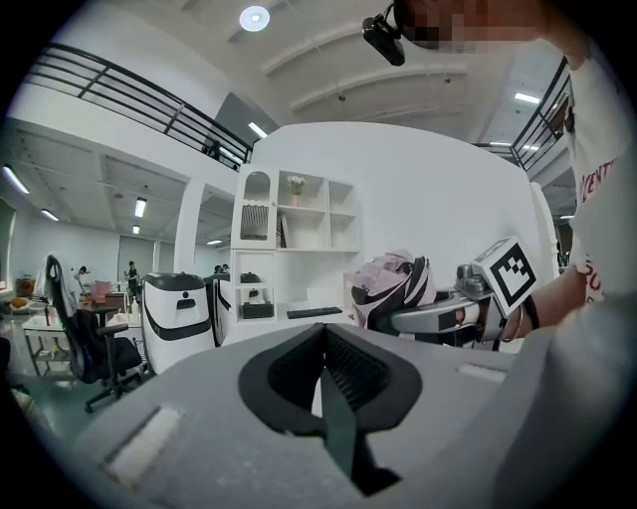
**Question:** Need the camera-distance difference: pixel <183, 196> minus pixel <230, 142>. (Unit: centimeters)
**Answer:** Around -66 centimeters

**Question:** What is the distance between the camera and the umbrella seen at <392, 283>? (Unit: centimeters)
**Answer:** Around 18 centimeters

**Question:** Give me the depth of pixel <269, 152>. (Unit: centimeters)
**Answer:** Around 225 centimeters

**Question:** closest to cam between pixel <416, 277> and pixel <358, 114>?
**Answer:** Pixel <416, 277>

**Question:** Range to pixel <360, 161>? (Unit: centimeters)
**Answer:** Around 150 centimeters

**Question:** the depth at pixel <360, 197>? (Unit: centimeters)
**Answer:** Around 142 centimeters

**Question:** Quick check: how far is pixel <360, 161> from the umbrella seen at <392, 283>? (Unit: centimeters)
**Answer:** Around 172 centimeters

